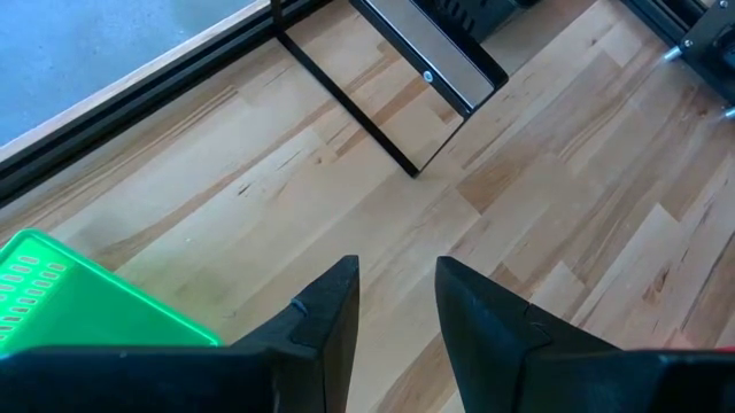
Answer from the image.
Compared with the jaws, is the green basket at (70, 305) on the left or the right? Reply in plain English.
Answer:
Horizontally, the green basket is offset from the gripper to the left.
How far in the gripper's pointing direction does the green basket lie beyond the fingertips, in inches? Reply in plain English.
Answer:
In the gripper's forward direction, the gap from the tips to the green basket measures 5.6 inches.
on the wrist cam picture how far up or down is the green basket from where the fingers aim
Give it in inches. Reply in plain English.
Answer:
Measured in the wrist cam image, the green basket's vertical distance from the end effector's aim line is 4.4 inches down.
